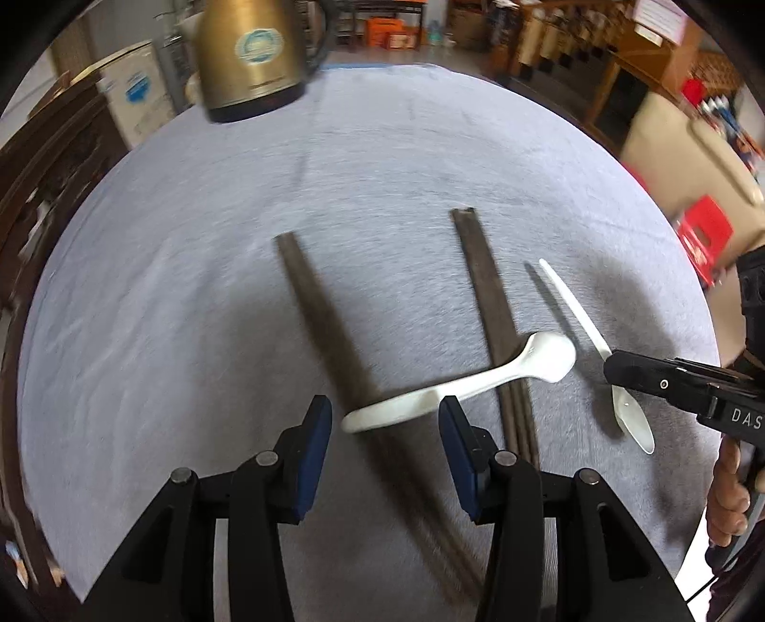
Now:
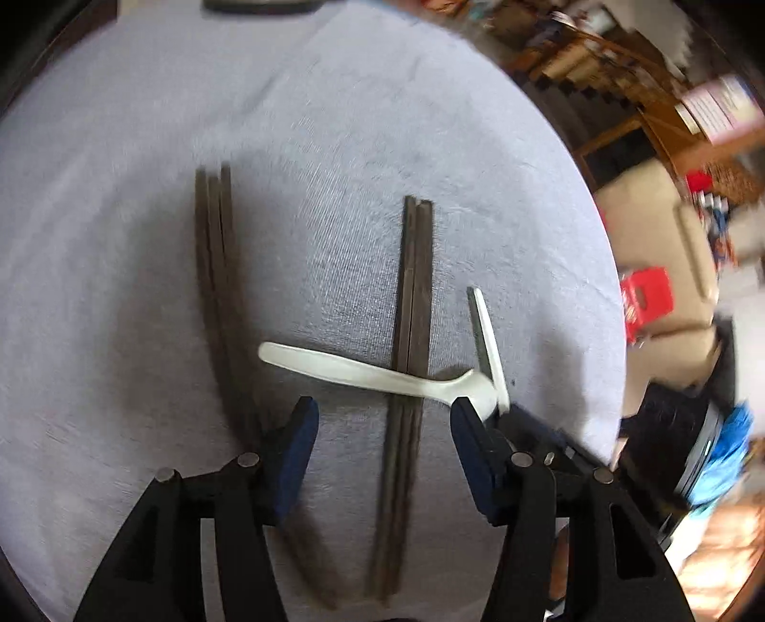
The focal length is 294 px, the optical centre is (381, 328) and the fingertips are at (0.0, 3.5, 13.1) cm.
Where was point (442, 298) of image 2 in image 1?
[512, 281]
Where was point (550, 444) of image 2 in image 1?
[660, 370]
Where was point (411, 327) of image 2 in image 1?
[493, 311]
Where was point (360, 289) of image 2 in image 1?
[441, 292]
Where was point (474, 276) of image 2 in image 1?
[532, 255]
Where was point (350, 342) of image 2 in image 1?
[446, 335]
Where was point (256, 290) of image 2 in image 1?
[355, 316]
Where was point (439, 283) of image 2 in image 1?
[504, 269]
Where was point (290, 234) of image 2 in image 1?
[368, 267]
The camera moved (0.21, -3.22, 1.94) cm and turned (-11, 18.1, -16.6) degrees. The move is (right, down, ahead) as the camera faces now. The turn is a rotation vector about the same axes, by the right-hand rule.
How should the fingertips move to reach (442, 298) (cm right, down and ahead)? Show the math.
Match in image 1: (512, 281)
Lens distortion: small
Without the rotation = (512, 281) rotated by (11, -18.1, 16.6) degrees = (430, 253)
Shift in y = 253 − 298 = -45 px
Pixels from centre = 253 − 328 = -75 px
Depth = (focal length × move down − pixels from centre × move ahead) / shift = (294 × (-3.22) − (-75) × 1.94) / (-45) = (-946.68 − (-145.5)) / (-45) = -801.18 / (-45) = 17.8 cm
Right of the camera = (x − centre x) × depth / focal length = (442 − 381) × 17.8 / 294 = 3.7 cm
Down from the camera = (y − centre y) × depth / focal length = (298 − 328) × 17.8 / 294 = -1.8 cm
From the fingertips = (right, down, depth) − fingertips = (3.7, -1.8, 17.8) − (0.0, 3.5, 13.1) = (3.7, -5.3, 4.7) cm
Between the fingers? no
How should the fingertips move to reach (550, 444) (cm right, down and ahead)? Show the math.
Match in image 1: (660, 370)
Lens distortion: too large to triangulate
Depth ≈ 14.9 cm
Right of the camera ≈ 10.4 cm
Down from the camera ≈ 7.1 cm
From the fingertips = (right, down, depth) − fingertips = (10.4, 7.1, 14.9) − (0.0, 3.5, 13.1) = (10.4, 3.6, 1.8) cm
Between the fingers? no
